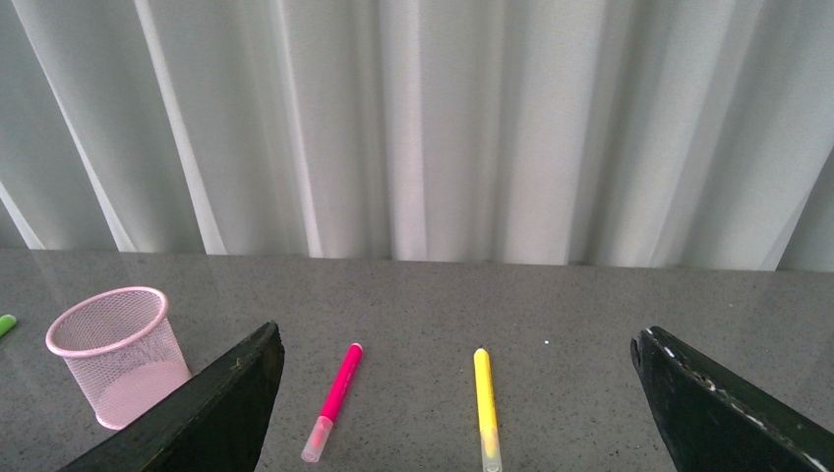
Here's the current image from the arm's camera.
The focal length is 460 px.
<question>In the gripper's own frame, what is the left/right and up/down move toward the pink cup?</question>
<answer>Left by 24.4 cm, down by 22.0 cm</answer>
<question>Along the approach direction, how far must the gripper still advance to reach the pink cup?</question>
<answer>20.0 cm</answer>
